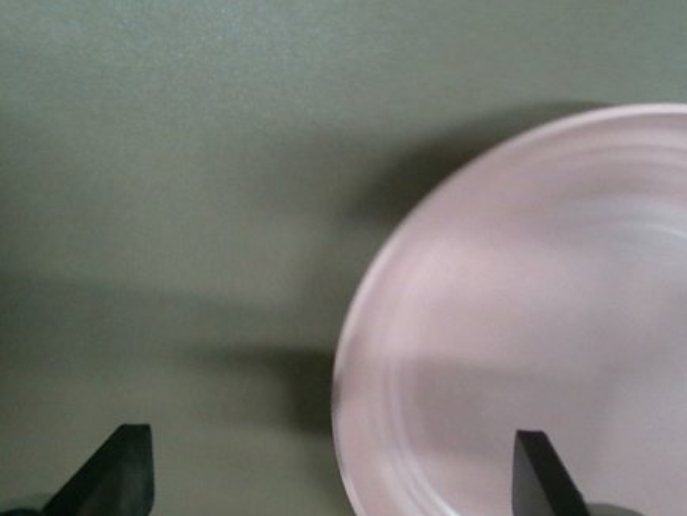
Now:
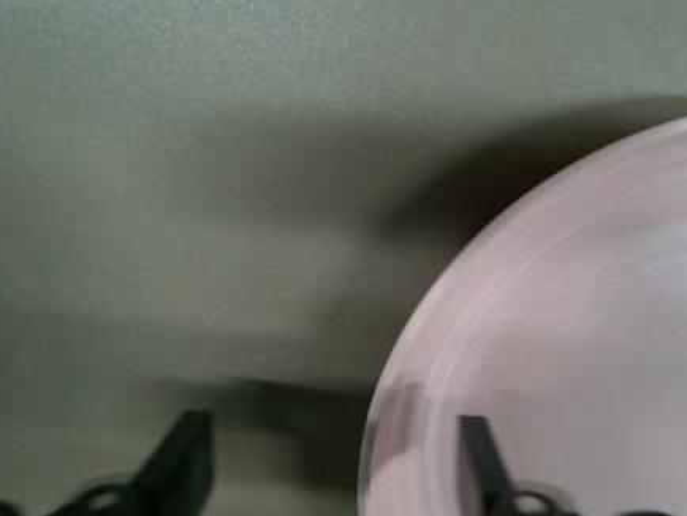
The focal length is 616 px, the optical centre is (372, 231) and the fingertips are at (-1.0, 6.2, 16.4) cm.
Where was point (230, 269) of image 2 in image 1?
[231, 246]
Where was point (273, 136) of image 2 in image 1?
[263, 140]
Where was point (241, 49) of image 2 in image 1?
[237, 74]
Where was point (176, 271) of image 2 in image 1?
[189, 248]
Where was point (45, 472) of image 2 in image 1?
[86, 416]
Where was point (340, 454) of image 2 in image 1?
[318, 402]
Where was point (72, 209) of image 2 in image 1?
[109, 200]
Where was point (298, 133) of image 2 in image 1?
[282, 137]
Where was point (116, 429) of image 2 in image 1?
[141, 381]
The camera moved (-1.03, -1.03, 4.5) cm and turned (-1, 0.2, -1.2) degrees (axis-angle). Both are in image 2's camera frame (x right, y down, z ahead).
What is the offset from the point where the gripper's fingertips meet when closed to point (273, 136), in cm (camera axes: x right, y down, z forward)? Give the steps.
Same point in image 1: (263, 140)
Lens distortion: small
Without the rotation = (263, 140) rotated by (1, -0.2, 1.2) degrees = (263, 127)
Parallax in x = 263 - 273 = -10 px
Pixels from centre = 263 - 372 = -109 px
Depth = (focal length * move right - pixels from centre * move ahead) / parallax = (616 * (-1.03) - (-109) * 4.5) / (-10) = (-634.48 - (-490.5)) / (-10) = -143.98 / (-10) = 14.4 cm
Right of the camera = (x - centre x) * depth / focal length = (273 - 372) * 14.4 / 616 = -2.3 cm
Down from the camera = (y - centre y) * depth / focal length = (136 - 231) * 14.4 / 616 = -2.2 cm
Offset = (right, down, depth) - fingertips = (-2.3, -2.2, 14.4) - (-1.0, 6.2, 16.4) = (-1.3, -8.4, -2.0) cm
Between the fingers? no
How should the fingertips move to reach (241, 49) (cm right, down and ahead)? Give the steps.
Same point in image 1: (237, 74)
Lens distortion: small, but there's too little parallax to triangulate reliably
Depth ~ 14.7 cm
Right of the camera = (x - centre x) * depth / focal length = (241 - 372) * 14.7 / 616 = -3.1 cm
Down from the camera = (y - centre y) * depth / focal length = (49 - 231) * 14.7 / 616 = -4.3 cm
Offset = (right, down, depth) - fingertips = (-3.1, -4.3, 14.7) - (-1.0, 6.2, 16.4) = (-2.1, -10.5, -1.7) cm
Between the fingers? no
